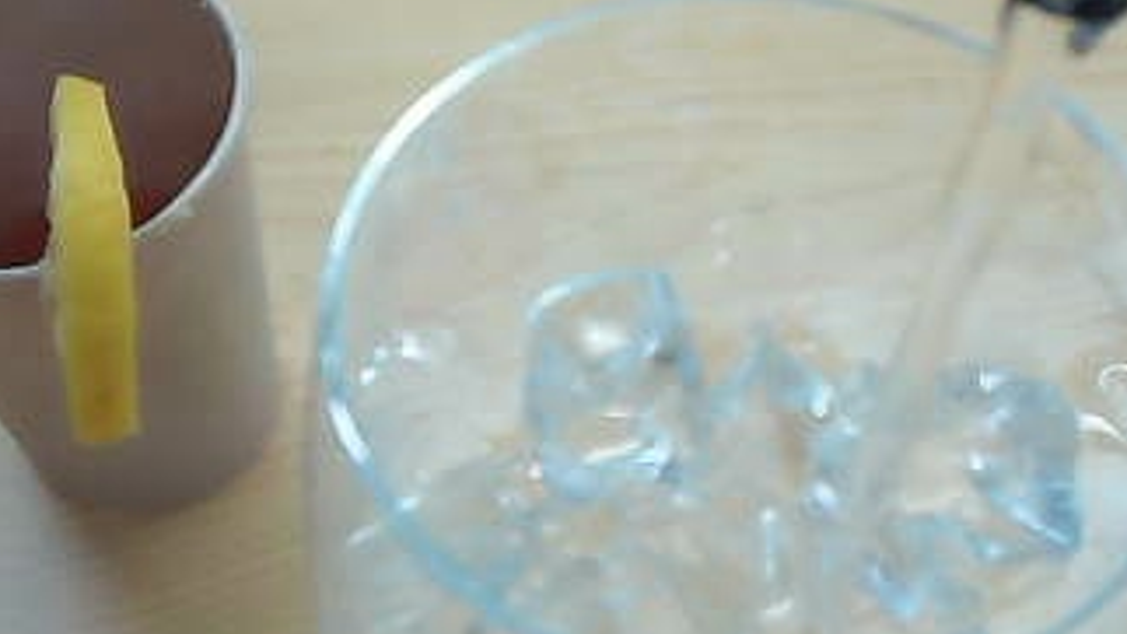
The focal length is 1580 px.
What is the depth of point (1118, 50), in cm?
41.4
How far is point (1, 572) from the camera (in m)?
0.317
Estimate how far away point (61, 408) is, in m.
0.283
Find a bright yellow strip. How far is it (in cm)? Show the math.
Pixel: (89, 218)
Endpoints: (81, 78), (98, 442)
Size in the image = sqrt((98 - 81)^2 + (442 - 78)^2) = 364 px
Actual size: about 5.3 cm
Distance from the camera = focal length * actual size / size in the image = 1580 * 5.3 / 364 = 23.0 cm
